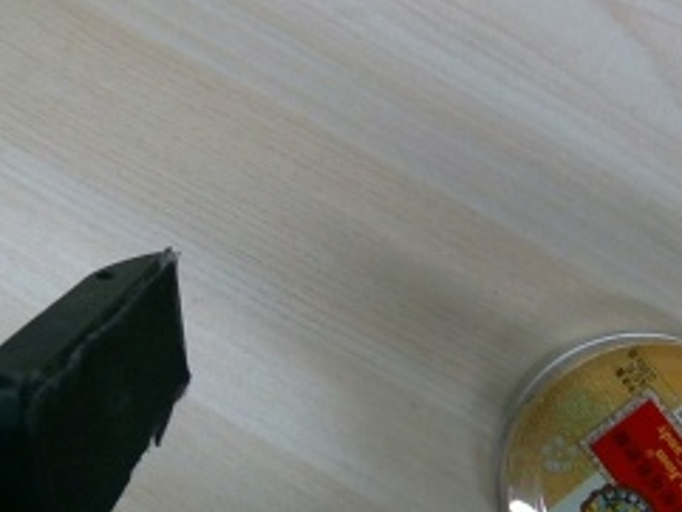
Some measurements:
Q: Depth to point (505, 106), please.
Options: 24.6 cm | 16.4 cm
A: 16.4 cm
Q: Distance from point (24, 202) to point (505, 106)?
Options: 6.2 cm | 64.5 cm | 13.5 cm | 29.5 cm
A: 13.5 cm
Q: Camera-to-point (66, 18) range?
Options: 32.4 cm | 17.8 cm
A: 17.8 cm
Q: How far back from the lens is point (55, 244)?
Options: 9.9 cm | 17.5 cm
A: 17.5 cm
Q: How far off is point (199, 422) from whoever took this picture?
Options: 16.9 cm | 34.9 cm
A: 16.9 cm
